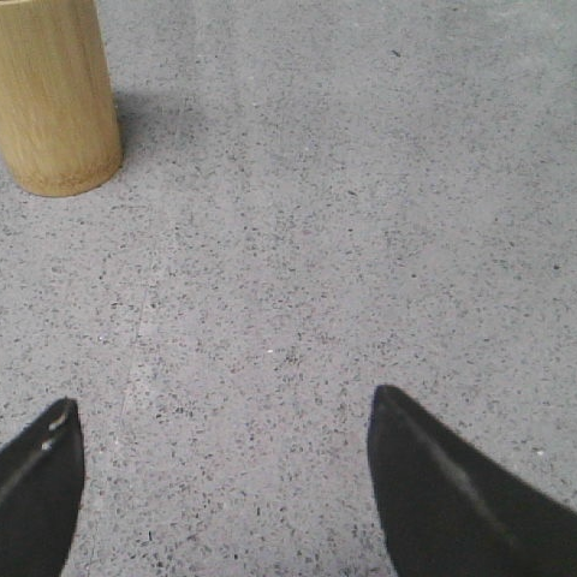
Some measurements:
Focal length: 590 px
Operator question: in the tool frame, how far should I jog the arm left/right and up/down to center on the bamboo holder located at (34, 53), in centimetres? left 10 cm; up 7 cm
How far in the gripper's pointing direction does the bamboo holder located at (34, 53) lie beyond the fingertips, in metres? 0.23 m
